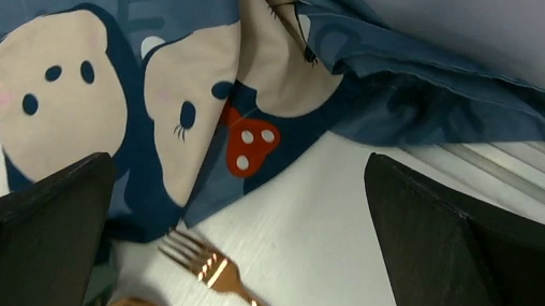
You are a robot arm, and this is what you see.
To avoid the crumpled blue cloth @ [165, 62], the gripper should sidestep right.
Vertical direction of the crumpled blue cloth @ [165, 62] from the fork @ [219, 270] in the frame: up
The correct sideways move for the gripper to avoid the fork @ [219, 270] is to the right.
